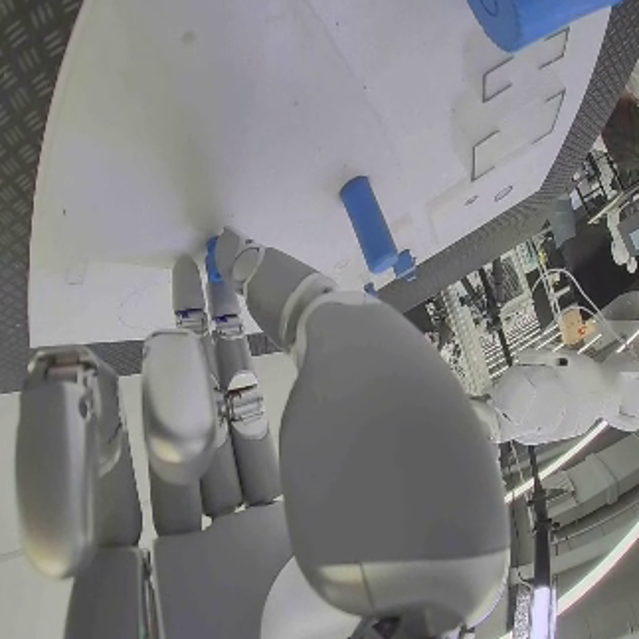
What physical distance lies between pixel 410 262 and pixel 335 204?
5.38 inches

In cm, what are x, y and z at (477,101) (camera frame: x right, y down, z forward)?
(8.1, -8.8, 10.7)

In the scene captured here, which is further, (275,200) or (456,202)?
(456,202)

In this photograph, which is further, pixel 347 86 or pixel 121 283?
pixel 121 283

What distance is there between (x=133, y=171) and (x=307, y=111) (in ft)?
0.22

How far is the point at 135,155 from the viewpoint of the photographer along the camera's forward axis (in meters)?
0.07

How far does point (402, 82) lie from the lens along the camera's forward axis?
96 millimetres

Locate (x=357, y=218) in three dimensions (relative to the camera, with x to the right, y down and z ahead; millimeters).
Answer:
(19, -39, 127)

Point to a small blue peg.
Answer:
[212,262]

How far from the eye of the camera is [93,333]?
0.15 metres

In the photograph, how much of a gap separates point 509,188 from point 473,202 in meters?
0.05

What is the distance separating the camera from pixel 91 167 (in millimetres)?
62

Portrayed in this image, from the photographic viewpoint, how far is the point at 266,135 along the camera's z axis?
9.2 cm

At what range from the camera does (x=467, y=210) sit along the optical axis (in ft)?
0.78

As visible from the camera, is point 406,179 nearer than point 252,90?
No

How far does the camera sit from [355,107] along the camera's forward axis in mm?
98

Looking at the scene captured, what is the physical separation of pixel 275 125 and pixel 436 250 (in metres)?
0.27

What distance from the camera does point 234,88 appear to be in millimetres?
70
